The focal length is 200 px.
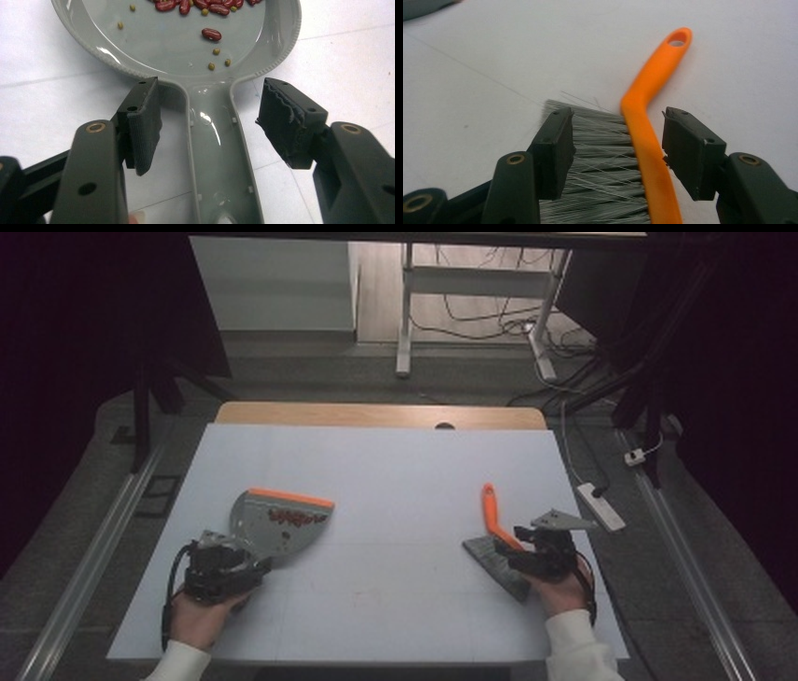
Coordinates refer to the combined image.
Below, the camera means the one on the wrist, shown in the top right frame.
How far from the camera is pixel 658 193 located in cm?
10.1

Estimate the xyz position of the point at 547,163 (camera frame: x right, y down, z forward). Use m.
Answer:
(-0.018, 0.018, 0.070)

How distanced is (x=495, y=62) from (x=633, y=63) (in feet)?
0.465

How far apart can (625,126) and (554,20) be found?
17.2cm

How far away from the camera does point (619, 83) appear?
0.180 m

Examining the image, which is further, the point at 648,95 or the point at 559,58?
the point at 559,58

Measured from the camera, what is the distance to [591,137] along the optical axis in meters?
0.142

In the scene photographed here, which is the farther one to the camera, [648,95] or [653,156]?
[648,95]

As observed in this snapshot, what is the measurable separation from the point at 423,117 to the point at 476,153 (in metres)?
0.071

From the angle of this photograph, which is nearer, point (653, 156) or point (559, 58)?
point (653, 156)

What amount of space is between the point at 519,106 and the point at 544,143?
0.117 meters

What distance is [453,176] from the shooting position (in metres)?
0.143

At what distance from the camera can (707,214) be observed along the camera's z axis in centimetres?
11.8

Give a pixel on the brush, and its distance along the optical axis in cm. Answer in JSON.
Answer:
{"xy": [650, 154], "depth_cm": 11.9}

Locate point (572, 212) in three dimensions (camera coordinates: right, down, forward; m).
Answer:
(-0.015, 0.052, 0.105)

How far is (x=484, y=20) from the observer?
0.257 meters

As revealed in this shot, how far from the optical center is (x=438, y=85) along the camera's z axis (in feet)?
0.647

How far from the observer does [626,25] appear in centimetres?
22.7
